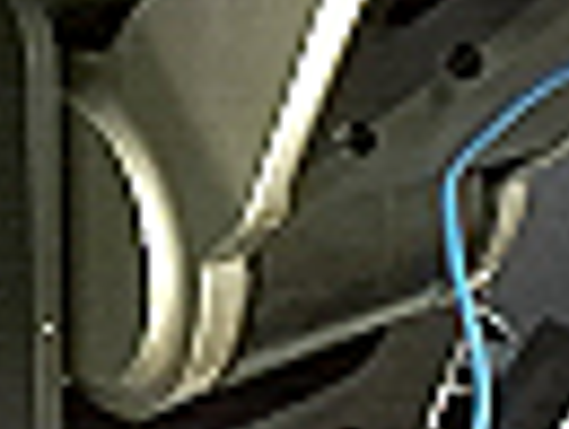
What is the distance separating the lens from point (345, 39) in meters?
0.199

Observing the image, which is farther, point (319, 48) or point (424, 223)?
point (424, 223)

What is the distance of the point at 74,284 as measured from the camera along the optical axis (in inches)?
10.32

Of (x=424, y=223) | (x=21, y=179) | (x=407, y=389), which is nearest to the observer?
(x=21, y=179)

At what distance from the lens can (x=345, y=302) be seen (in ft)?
0.947

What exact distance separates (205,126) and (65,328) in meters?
0.099

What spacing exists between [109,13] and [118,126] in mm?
117

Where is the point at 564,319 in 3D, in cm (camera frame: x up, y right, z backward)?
(-19.7, 49.8, -156.2)

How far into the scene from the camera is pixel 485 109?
0.707 ft

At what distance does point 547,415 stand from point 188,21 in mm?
920

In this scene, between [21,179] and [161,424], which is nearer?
[21,179]

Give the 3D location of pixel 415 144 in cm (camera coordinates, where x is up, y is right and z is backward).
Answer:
(1.8, 3.2, -21.7)

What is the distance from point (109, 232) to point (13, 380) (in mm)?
73

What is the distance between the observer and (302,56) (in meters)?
0.198

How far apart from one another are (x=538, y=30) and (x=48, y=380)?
18.5 cm

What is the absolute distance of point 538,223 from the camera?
136.7 centimetres

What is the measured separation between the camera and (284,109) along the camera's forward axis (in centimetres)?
20.3

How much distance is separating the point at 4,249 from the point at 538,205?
119.8cm

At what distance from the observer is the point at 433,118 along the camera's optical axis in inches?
8.21

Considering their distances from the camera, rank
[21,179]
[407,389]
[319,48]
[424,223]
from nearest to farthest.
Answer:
[319,48]
[21,179]
[424,223]
[407,389]

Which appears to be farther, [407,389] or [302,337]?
[407,389]

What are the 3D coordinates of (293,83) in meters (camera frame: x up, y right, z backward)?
(0.032, 0.001, -0.201)

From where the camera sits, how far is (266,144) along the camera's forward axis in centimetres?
20.7
